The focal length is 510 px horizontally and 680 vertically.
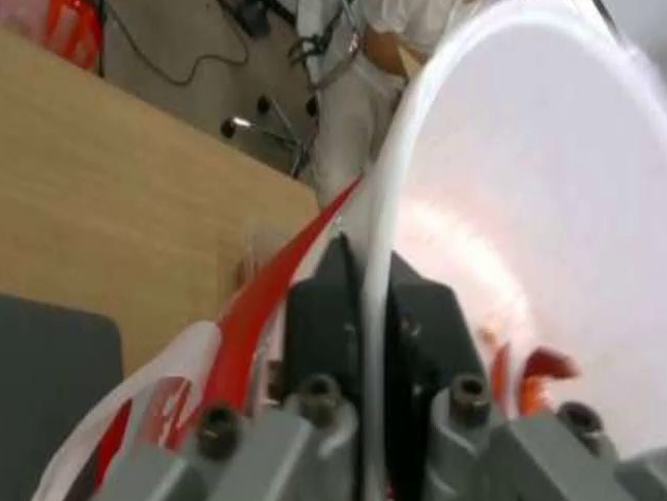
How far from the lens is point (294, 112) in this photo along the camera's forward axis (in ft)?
9.004

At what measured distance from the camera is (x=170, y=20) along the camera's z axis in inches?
91.27

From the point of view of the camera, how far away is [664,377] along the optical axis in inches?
8.91

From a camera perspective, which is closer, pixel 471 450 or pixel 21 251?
pixel 471 450

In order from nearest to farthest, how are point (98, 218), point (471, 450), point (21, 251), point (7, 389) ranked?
point (471, 450)
point (7, 389)
point (21, 251)
point (98, 218)

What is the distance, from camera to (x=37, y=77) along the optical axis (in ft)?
1.720

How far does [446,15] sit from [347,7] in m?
0.419

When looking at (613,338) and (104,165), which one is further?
(104,165)

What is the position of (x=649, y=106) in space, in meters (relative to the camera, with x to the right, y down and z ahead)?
(0.126, -0.043, 0.208)

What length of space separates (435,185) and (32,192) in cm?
39.9

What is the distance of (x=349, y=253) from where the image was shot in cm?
13.4

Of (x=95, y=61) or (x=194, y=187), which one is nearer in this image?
(x=194, y=187)

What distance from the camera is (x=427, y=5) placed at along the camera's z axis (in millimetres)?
1894

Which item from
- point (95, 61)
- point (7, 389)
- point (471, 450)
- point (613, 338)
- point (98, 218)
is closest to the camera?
point (471, 450)

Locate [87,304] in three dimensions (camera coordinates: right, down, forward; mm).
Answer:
(-224, 37, 450)

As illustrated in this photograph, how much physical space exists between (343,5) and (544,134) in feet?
6.594

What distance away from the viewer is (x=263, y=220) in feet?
2.330

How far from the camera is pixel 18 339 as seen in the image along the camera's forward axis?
0.373m

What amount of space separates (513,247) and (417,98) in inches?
4.56

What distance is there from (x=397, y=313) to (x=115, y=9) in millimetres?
2263

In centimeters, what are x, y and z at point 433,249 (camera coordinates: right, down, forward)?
(4.4, 0.0, 22.9)

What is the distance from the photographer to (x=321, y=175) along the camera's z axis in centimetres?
191.5

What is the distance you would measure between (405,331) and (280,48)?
301.1 cm
